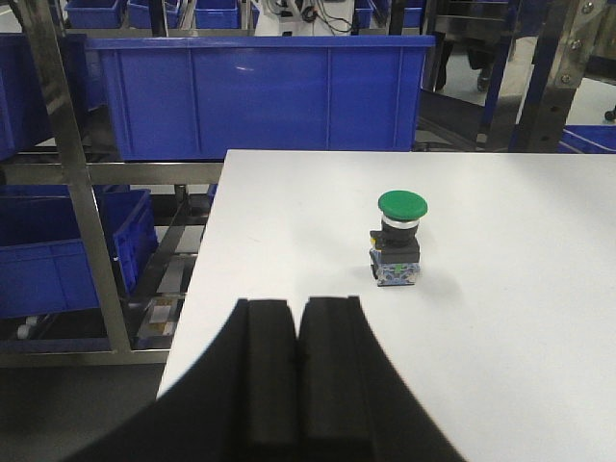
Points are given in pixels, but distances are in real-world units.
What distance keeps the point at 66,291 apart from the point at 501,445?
36.96 inches

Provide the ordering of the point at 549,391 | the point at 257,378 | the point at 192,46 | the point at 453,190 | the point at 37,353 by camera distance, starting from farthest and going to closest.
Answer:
the point at 37,353 → the point at 192,46 → the point at 453,190 → the point at 549,391 → the point at 257,378

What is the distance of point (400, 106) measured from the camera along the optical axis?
67.5 centimetres

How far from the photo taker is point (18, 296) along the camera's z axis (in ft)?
3.249

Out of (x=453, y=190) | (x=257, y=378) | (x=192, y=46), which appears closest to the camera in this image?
(x=257, y=378)

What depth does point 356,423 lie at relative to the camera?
0.072 metres

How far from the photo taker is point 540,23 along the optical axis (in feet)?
2.069

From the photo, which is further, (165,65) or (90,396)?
(90,396)

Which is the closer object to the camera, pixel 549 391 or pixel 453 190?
pixel 549 391

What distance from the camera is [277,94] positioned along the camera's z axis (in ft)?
2.168

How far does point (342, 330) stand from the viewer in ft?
0.314

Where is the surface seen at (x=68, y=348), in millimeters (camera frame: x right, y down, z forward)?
(-446, 267, 928)

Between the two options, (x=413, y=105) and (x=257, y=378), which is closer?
(x=257, y=378)

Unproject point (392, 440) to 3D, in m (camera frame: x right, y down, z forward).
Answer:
(0.013, 0.032, 0.068)

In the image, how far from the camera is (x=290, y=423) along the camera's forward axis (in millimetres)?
76

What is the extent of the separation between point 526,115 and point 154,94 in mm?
561

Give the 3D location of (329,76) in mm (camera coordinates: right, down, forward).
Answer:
(41, -184, 653)

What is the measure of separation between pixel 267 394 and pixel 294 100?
24.08 inches

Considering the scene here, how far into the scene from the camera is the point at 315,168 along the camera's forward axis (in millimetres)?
570

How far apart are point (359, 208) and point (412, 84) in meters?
0.260

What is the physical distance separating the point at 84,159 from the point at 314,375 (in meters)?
0.696

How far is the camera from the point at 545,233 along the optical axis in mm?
458

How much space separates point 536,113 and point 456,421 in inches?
22.99
